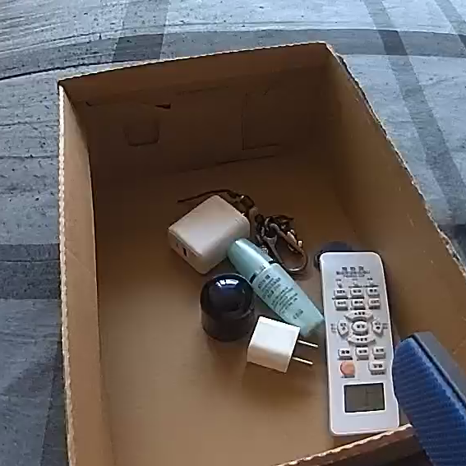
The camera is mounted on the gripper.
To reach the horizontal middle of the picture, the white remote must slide left.
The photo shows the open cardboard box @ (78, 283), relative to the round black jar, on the left.
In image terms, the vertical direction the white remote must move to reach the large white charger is up.
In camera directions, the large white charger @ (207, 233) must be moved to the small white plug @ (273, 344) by 40 mm to the right, 68 mm down and 60 mm back.
